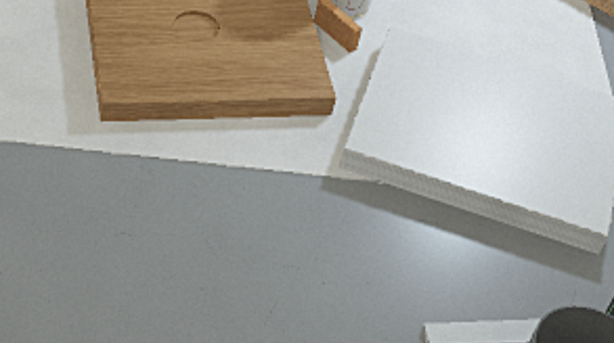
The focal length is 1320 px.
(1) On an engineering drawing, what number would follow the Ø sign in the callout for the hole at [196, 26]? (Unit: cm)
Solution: 4 centimeters
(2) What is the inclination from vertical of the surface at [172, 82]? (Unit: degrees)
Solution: 90°
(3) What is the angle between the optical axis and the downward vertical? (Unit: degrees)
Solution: 42°
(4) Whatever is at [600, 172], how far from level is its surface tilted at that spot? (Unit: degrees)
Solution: 0°
